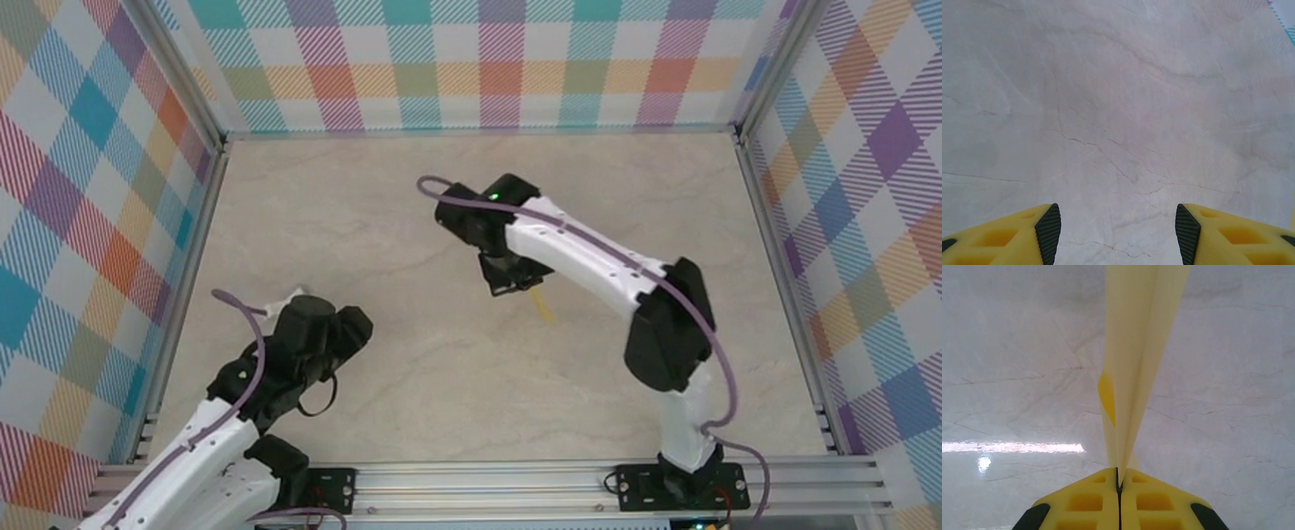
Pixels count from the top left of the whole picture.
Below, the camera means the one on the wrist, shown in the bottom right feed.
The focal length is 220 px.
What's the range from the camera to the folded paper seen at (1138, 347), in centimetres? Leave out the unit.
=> 22.7
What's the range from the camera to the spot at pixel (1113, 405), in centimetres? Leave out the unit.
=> 23.3
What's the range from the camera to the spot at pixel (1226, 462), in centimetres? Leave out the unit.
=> 31.5
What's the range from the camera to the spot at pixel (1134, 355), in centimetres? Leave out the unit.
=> 22.8
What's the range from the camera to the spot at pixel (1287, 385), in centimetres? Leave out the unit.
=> 31.1
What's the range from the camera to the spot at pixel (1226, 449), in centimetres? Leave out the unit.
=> 30.8
